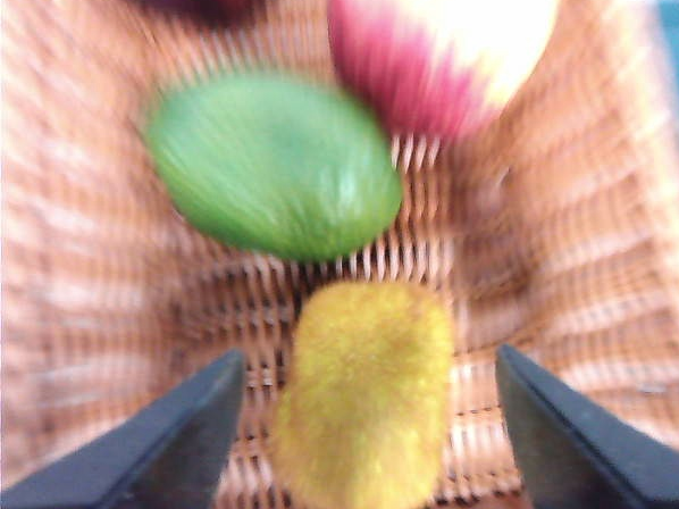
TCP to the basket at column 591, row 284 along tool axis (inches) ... 2.0
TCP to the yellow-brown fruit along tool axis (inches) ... 0.4
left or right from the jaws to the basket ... right
